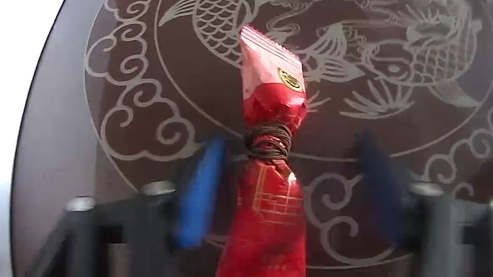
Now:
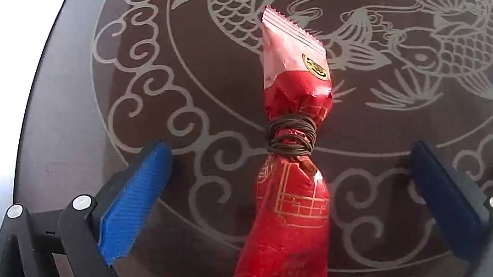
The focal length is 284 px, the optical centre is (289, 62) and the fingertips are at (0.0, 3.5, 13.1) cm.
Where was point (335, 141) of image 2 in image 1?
[311, 147]
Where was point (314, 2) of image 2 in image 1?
[292, 18]
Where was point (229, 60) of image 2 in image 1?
[212, 74]
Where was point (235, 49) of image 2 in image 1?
[218, 63]
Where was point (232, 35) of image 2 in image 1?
[215, 51]
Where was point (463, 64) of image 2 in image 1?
[435, 74]
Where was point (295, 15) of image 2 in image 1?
[274, 32]
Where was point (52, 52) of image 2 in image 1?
[46, 66]
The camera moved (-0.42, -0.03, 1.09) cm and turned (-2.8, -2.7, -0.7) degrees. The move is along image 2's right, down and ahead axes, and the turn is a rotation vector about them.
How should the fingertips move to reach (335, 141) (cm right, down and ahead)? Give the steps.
Match in image 1: (311, 147)
Lens distortion: too large to triangulate
Estimated depth ≈ 11.7 cm
Right of the camera ≈ 2.0 cm
Down from the camera ≈ 3.4 cm
Offset = (right, down, depth) - fingertips = (2.0, 3.4, 11.7) - (0.0, 3.5, 13.1) = (2.0, -0.1, -1.4) cm
Would closing now pinch that exact spot? yes
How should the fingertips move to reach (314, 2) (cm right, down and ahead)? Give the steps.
Match in image 1: (292, 18)
Lens distortion: small
Without the rotation = (292, 18) rotated by (2.8, 2.7, 0.7) degrees = (306, 4)
Parallax in x = 306 - 314 = -8 px, too small to triangulate
Estimated depth ≈ 16.3 cm
Right of the camera = (x - centre x) × depth / focal length = (314 - 289) × 16.3 / 284 = 1.4 cm
Down from the camera = (y - centre y) × depth / focal length = (2 - 62) × 16.3 / 284 = -3.4 cm
Offset = (right, down, depth) - fingertips = (1.4, -3.4, 16.3) - (0.0, 3.5, 13.1) = (1.4, -6.9, 3.2) cm
Would closing now pinch that exact spot? no
